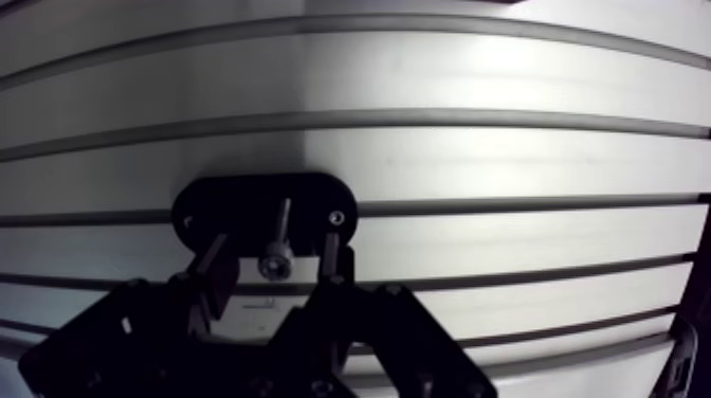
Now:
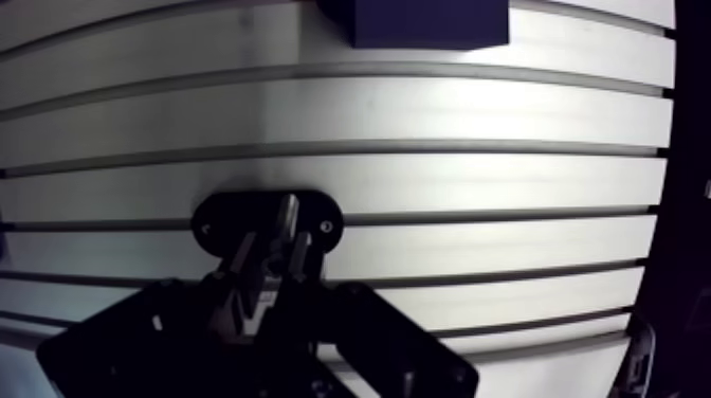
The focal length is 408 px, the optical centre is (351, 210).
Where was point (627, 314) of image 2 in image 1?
[672, 315]
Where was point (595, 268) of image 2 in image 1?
[641, 264]
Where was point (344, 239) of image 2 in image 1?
[359, 233]
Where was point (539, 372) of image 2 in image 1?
[576, 381]
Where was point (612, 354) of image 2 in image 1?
[654, 359]
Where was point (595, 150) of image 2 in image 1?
[646, 129]
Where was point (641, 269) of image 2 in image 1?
[689, 265]
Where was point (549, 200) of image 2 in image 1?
[599, 186]
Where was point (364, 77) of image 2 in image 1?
[385, 32]
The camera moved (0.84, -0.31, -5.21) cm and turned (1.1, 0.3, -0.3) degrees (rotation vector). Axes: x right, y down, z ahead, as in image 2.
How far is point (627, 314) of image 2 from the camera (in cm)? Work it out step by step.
In image 1: (672, 315)
Lens distortion: too large to triangulate
Estimated depth ~ 31.2 cm
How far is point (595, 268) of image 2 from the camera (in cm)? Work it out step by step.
In image 1: (641, 264)
Lens distortion: too large to triangulate
Estimated depth ~ 29.8 cm
